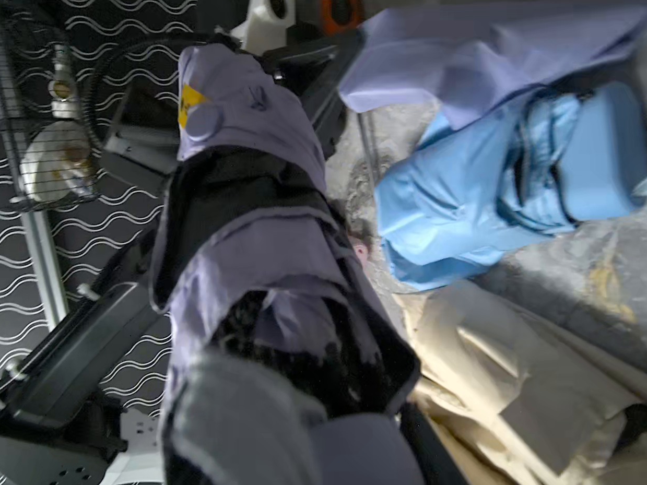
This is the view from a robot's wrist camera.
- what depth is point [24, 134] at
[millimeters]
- 580 mm
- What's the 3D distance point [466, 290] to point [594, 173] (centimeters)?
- 10.9 cm
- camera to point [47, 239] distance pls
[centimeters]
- 62.2 cm
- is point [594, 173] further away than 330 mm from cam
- No
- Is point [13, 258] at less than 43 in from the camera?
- Yes
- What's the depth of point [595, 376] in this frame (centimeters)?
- 17.4 cm
